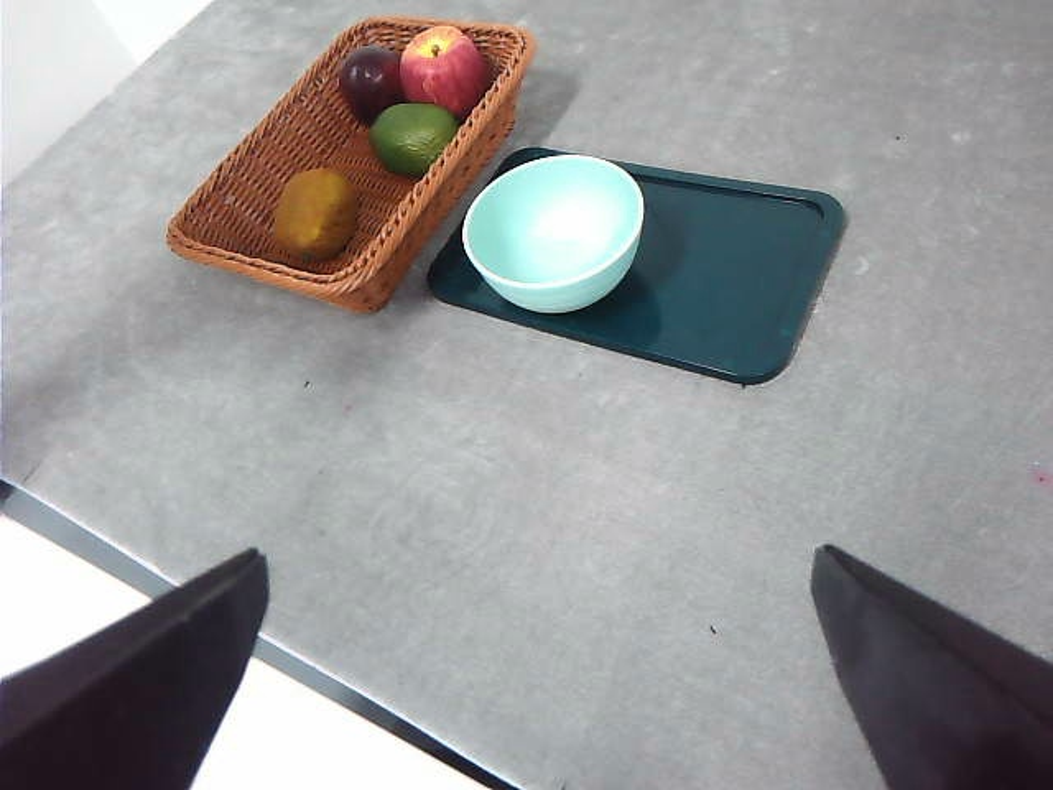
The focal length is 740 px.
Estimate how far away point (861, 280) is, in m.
0.477
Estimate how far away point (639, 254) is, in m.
0.527
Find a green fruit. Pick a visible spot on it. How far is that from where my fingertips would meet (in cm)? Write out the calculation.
Where the fingertips would meet: at (545, 570), depth ≈ 12.3 cm
Green fruit: at (413, 137), depth ≈ 56.9 cm
Ahead = object depth − fingertip depth = 56.9 − 12.3 = 44.6 cm
Right of the fingertips ≈ -9.7 cm
Down from the fingertips ≈ -22.5 cm
Total distance = √(ahead² + right² + down²) = √(44.6² + (-9.7)² + (-22.5)²) = 50.9 cm
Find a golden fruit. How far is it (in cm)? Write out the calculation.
Pixel: (316, 209)
Opposite edges: (315, 170), (315, 260)
Apparent size = 260 − 170 = 90 px
Actual size ≈ 6.9 cm
Distance = focal length × actual size ÷ apparent size = 740 × 6.9 ÷ 90 = 56.7 cm
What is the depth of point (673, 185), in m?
0.555
